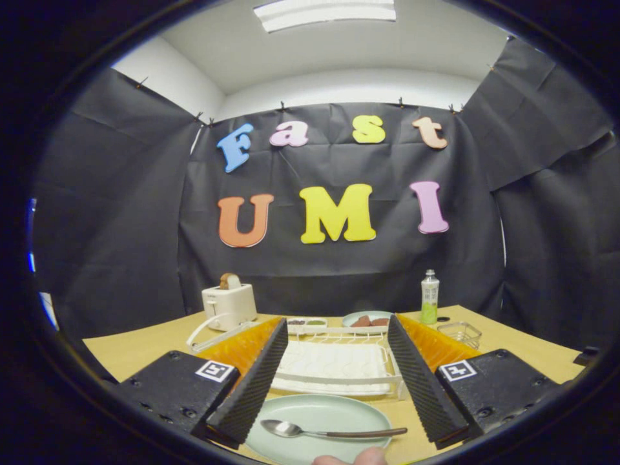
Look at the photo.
For the point at x=329, y=82 versus the point at x=478, y=253, closer to the camera is the point at x=478, y=253.
In camera coordinates, the point at x=239, y=222 has a depth of 105 centimeters.
The real-world distance between the point at x=329, y=82 and the point at x=320, y=295 is approximately 188 centimeters.
The point at x=455, y=141 lies at roughly 94 centimeters from the camera.
From the lens, the point at x=398, y=189 is about 99 centimeters away.
The estimated distance from the point at x=239, y=222 to the point at x=455, y=141 is 140 centimeters.
The point at x=434, y=265 sits 87 centimeters from the camera.
